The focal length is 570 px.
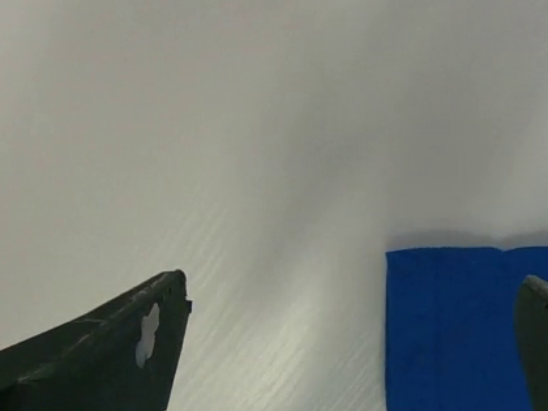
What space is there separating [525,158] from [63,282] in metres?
0.195

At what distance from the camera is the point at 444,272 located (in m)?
0.212

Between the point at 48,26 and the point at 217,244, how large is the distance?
0.391ft

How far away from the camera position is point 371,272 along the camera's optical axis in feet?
0.720

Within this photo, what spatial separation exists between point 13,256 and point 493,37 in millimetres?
217

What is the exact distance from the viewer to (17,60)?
25.8 centimetres

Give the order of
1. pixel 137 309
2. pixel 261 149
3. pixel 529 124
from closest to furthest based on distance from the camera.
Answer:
pixel 137 309 → pixel 529 124 → pixel 261 149

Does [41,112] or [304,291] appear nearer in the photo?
[304,291]

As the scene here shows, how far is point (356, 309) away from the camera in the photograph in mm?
221

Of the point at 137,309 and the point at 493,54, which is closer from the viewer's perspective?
the point at 137,309

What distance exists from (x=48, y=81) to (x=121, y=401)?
0.588 ft

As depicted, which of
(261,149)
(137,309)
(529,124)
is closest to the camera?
(137,309)

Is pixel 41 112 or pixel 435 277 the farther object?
pixel 41 112

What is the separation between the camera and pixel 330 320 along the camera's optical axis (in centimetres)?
22.3

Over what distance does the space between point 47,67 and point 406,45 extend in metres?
0.152

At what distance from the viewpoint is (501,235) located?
0.208 m

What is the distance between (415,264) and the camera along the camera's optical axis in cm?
21.5

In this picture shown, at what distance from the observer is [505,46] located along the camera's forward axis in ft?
0.684

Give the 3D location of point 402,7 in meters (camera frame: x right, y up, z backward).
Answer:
(0.051, 0.078, -0.218)

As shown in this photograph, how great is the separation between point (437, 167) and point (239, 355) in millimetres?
110

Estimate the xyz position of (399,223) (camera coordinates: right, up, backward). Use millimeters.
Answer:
(50, -7, -217)

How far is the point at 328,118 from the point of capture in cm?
22.5

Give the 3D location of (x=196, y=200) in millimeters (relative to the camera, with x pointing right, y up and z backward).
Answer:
(-31, 2, -236)
